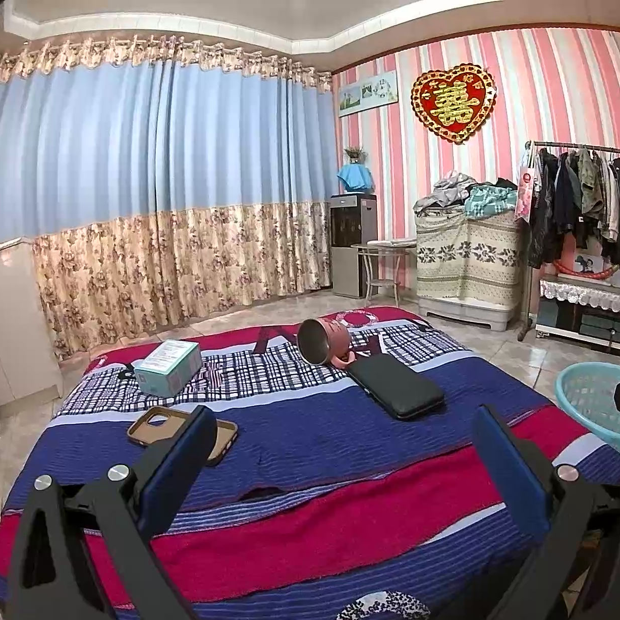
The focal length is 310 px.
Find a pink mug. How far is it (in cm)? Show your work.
Pixel: (323, 340)
Edge pixels: (297, 337), (349, 346)
Span in pixels = sqrt((349 - 297)^2 + (346 - 337)^2) = 53 px
Actual span: about 9.3 cm
Depth = focal length * actual span / span in pixels = 310 * 9.3 / 53 = 54.4 cm
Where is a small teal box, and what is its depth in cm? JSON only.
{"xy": [172, 362], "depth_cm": 43.2}
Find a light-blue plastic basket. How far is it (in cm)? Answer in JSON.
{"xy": [584, 386], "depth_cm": 45.6}
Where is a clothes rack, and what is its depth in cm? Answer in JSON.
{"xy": [531, 147], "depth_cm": 160.7}
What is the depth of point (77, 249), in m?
1.601
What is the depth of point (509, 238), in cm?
182.0
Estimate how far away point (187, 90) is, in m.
1.842
